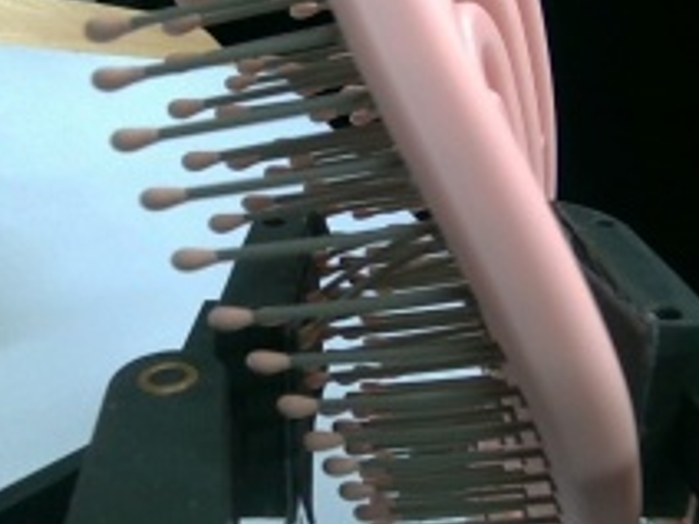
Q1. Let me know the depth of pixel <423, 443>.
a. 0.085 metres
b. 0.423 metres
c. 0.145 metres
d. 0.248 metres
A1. a.

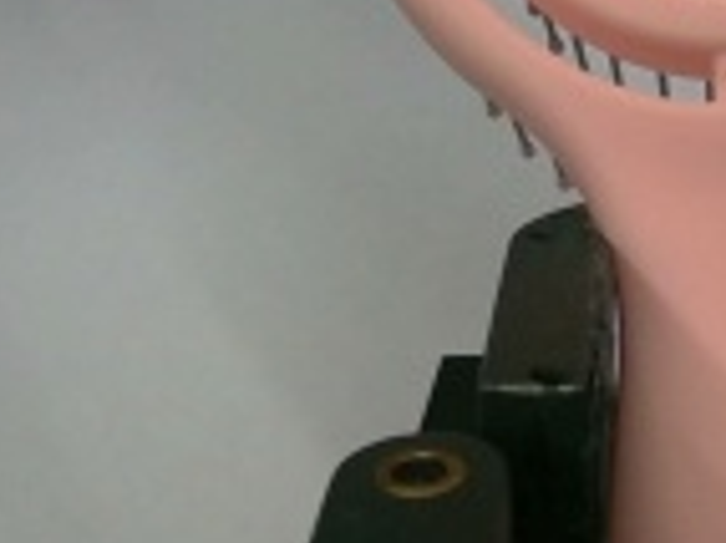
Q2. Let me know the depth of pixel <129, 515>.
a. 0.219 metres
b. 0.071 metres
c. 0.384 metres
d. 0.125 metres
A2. a.

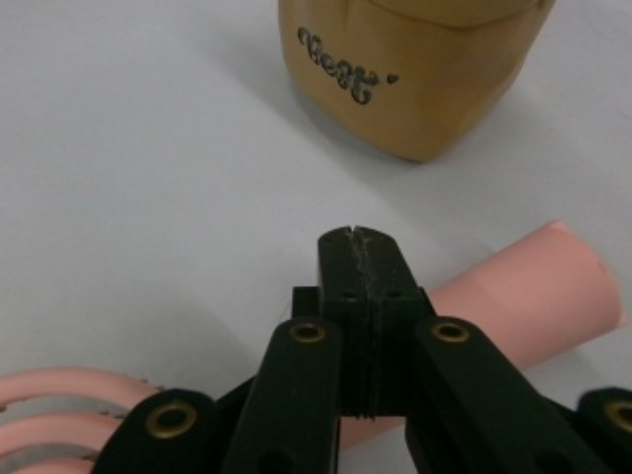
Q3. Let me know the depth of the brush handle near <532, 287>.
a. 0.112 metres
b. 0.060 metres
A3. a.

